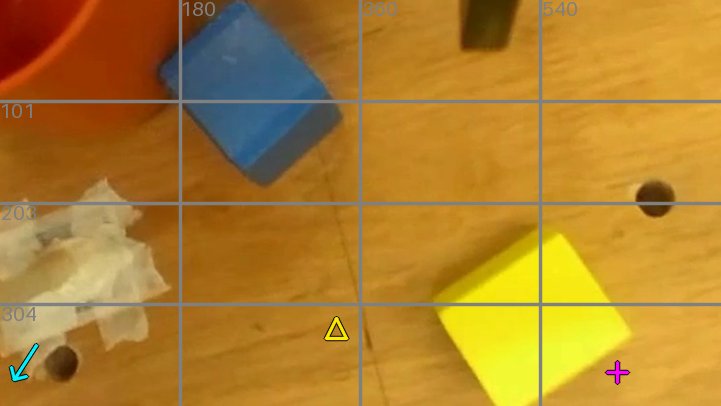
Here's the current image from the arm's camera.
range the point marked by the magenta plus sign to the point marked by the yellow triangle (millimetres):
71
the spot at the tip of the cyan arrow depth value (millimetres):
266
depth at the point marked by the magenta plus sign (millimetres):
247
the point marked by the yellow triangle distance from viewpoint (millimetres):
257
